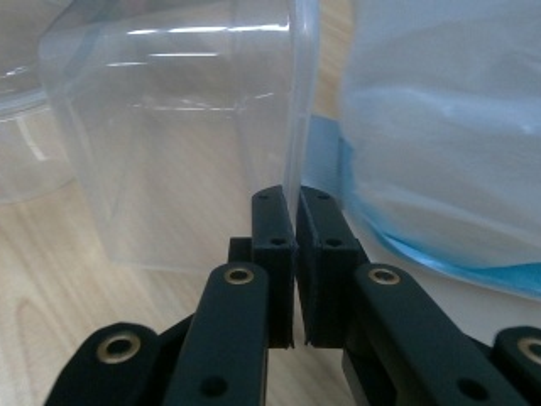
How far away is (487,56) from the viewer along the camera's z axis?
8.2 cm

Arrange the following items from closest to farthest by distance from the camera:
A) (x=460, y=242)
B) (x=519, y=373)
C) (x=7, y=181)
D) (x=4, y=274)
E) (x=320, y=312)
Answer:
(x=519, y=373)
(x=320, y=312)
(x=460, y=242)
(x=4, y=274)
(x=7, y=181)

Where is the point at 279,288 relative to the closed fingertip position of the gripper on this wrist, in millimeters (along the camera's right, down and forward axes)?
(-1, 10, -33)

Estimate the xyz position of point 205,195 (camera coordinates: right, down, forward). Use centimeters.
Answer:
(-3.5, -0.4, 19.7)

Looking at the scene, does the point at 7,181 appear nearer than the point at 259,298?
No

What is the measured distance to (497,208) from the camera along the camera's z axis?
9.6 centimetres

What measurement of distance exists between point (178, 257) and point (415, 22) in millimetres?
136

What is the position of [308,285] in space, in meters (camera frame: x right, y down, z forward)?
(0.009, 0.019, 0.084)

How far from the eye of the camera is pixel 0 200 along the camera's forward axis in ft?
0.59

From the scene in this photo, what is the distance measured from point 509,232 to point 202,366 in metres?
0.09

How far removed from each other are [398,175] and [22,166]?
189 millimetres

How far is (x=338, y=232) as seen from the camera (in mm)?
84

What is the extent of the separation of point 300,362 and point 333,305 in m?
0.09

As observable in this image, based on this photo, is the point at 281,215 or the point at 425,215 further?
the point at 425,215

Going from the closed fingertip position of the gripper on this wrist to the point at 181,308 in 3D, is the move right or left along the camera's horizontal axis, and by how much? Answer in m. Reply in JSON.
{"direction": "left", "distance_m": 0.043}

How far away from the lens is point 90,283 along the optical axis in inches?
6.31

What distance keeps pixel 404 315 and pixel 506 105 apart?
52 millimetres

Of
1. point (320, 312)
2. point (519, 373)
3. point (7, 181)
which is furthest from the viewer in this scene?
point (7, 181)

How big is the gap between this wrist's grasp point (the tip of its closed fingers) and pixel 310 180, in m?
0.08

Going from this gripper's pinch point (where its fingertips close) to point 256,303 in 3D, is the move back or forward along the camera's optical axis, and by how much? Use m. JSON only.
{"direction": "back", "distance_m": 0.048}

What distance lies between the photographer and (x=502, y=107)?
0.08 metres

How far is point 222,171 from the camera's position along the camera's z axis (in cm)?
20.8

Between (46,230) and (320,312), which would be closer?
(320,312)

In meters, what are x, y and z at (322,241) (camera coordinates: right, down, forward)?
(0.011, 0.008, 0.081)

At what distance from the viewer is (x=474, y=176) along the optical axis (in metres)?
0.09

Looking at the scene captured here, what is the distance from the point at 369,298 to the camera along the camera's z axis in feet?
0.22

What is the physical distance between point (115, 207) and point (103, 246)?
23mm
